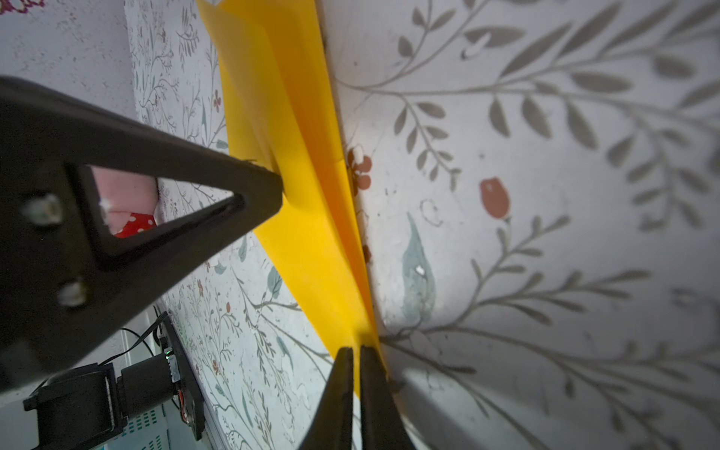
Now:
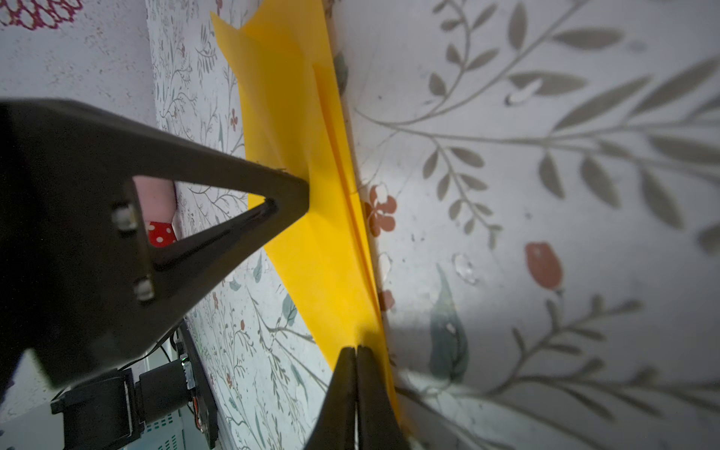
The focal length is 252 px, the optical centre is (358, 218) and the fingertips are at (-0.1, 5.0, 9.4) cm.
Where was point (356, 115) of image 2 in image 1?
[334, 83]
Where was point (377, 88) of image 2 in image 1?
[353, 55]
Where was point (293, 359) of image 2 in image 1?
[278, 330]
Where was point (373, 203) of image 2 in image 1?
[351, 165]
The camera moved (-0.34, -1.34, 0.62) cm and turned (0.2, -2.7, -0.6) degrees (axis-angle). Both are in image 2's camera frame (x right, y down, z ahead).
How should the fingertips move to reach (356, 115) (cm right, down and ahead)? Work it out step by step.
Match in image 1: (334, 83)
Lens distortion: small, but non-square pixels can throw off triangulation
Estimated depth ≈ 9.0 cm
Right of the camera ≈ -0.1 cm
Down from the camera ≈ -3.4 cm
From the fingertips = (right, down, depth) - fingertips = (-0.1, -3.4, 9.0) - (-0.1, 5.0, 9.4) = (0.0, -8.4, -0.4) cm
Between the fingers? no
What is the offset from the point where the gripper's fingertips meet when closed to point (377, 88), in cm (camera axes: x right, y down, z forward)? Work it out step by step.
Match in image 1: (353, 55)
Lens distortion: small, but non-square pixels can throw off triangulation
Estimated depth ≈ 8.1 cm
Right of the camera ≈ 0.6 cm
Down from the camera ≈ -3.9 cm
From the fingertips = (right, down, depth) - fingertips = (0.6, -3.9, 8.1) - (-0.1, 5.0, 9.4) = (0.7, -8.9, -1.3) cm
Between the fingers? no
